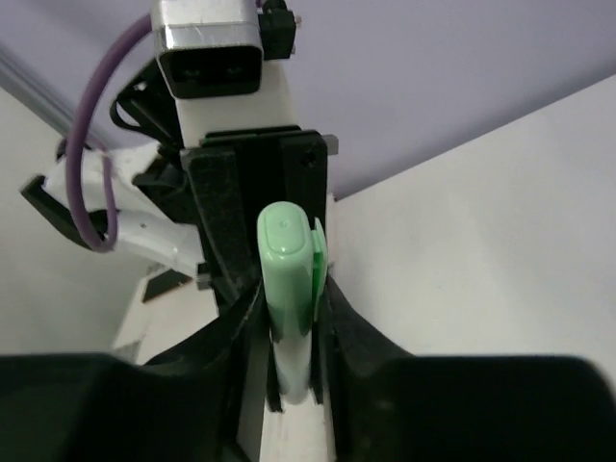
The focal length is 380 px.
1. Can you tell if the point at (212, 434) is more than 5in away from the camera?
no
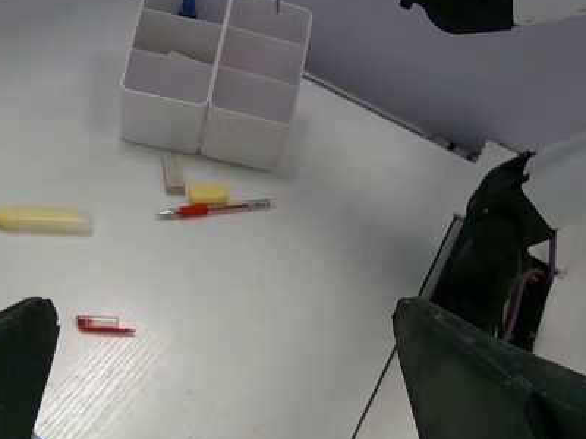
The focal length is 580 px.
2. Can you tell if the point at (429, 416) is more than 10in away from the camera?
no
